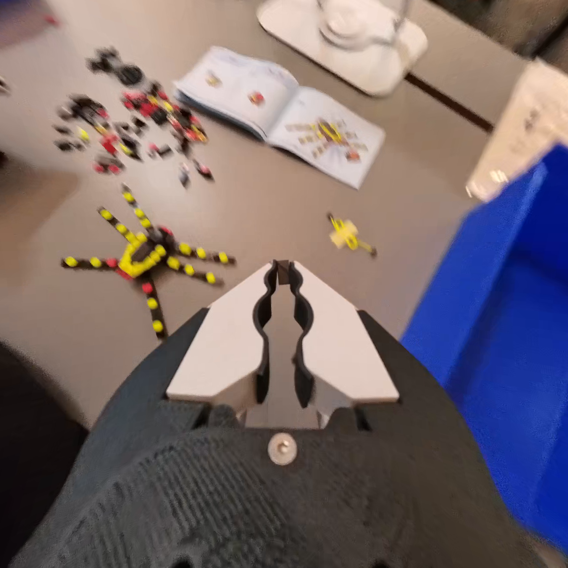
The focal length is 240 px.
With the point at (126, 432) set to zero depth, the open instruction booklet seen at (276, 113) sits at 25.2 centimetres.
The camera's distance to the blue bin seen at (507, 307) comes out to 28.0 centimetres.
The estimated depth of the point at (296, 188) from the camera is 29.4 centimetres.
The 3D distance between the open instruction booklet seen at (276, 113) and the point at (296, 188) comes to 10.6 centimetres.
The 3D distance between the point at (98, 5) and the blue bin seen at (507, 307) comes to 66.8 centimetres.
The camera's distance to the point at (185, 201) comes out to 27.7 centimetres.
